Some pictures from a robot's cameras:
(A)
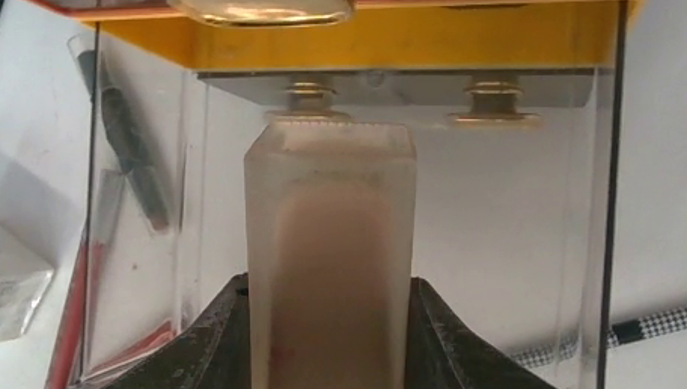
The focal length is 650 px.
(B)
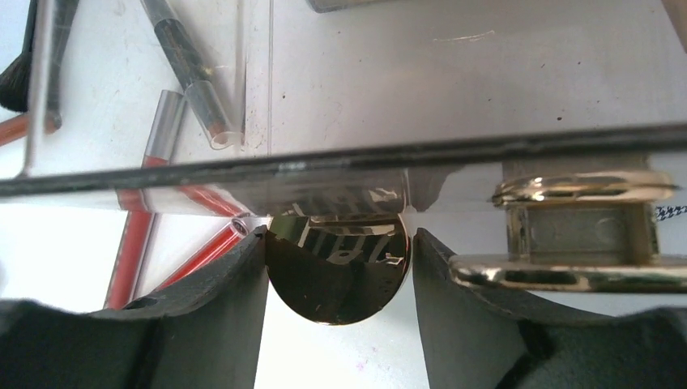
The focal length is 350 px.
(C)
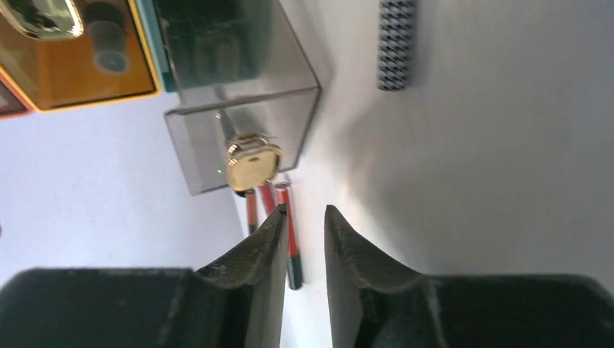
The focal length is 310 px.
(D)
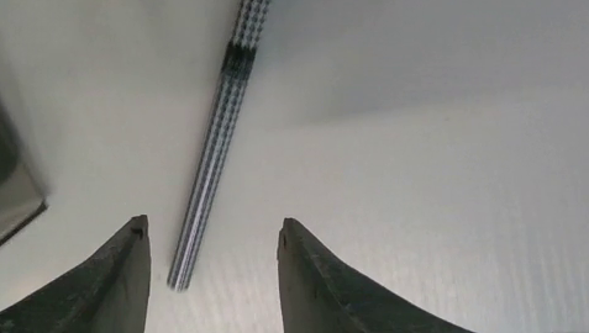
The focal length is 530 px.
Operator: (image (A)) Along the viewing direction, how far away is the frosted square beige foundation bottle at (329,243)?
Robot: 12.4 cm
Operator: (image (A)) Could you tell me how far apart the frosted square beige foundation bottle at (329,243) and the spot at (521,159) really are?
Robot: 19.8 cm
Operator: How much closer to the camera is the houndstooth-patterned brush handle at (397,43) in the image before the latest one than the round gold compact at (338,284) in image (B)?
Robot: 2.8 cm
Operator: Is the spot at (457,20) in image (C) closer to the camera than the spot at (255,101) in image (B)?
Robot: yep
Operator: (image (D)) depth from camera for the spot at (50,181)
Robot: 19.8 cm
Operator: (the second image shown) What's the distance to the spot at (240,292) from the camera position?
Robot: 8.3 cm
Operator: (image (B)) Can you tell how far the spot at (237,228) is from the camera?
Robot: 18.1 cm
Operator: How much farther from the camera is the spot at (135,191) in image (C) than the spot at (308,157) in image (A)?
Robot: 53.9 cm
